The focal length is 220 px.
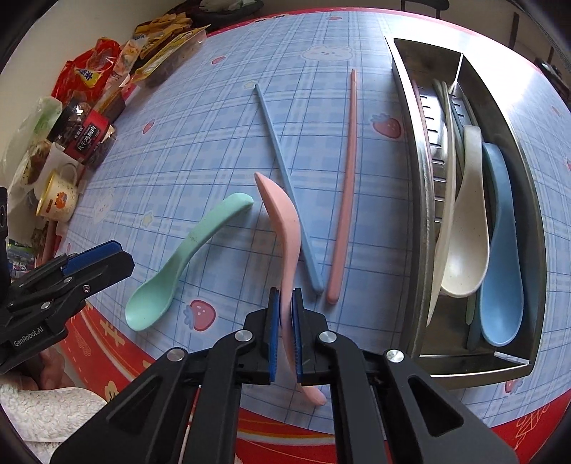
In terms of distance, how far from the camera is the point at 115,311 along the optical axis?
0.177 meters

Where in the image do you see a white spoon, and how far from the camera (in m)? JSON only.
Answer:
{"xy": [468, 221], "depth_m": 0.102}

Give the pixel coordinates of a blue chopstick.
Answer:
(286, 186)

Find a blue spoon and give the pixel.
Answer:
(503, 250)

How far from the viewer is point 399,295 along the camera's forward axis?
0.115 meters

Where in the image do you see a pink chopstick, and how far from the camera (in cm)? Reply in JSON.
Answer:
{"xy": [348, 185], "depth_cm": 14.1}

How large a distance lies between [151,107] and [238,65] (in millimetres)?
174

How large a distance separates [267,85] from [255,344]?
246 millimetres

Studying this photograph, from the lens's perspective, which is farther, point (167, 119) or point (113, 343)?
point (167, 119)

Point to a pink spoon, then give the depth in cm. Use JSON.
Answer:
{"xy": [282, 221], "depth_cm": 11.5}

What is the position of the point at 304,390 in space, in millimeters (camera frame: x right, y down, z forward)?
(12, 91, 107)

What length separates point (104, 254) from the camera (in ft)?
0.371

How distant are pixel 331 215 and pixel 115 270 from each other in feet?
0.488

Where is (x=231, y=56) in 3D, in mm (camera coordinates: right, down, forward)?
(-86, -291, 258)

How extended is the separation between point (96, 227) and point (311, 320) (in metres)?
0.320

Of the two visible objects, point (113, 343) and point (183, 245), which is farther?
point (113, 343)

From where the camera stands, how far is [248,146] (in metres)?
0.180

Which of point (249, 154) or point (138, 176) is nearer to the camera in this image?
point (249, 154)

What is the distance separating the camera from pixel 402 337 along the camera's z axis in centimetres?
10.1

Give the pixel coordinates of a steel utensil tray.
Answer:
(528, 171)

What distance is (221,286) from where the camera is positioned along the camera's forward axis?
14.9 centimetres

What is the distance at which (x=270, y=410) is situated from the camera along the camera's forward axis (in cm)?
11.4

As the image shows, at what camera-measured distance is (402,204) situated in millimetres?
129
